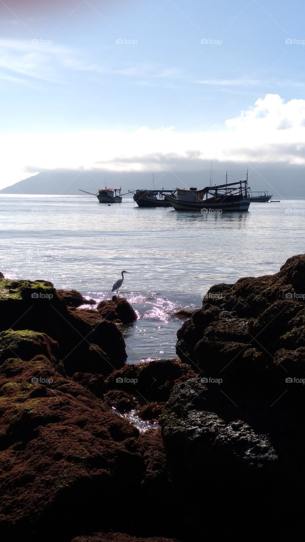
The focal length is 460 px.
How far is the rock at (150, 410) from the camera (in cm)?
664.1
